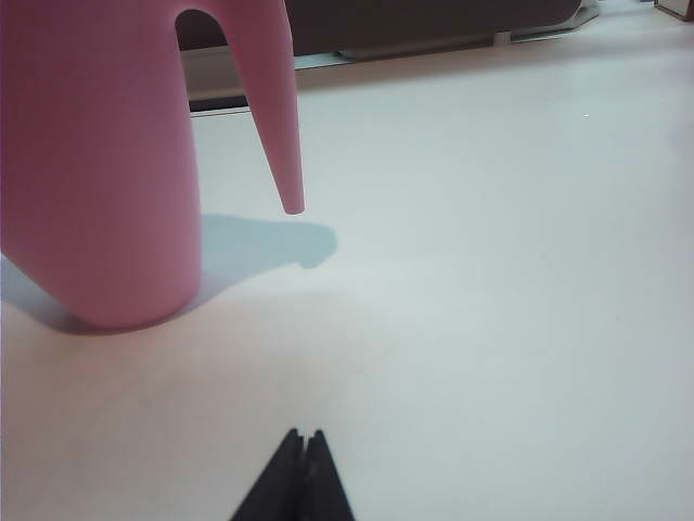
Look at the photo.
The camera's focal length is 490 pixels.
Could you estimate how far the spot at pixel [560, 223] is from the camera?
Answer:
35.5 centimeters
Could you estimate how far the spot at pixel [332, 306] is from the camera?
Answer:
31.2 centimeters
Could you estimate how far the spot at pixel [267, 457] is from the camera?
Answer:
23.4 centimeters
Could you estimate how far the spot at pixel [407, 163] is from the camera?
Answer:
45.8 centimeters
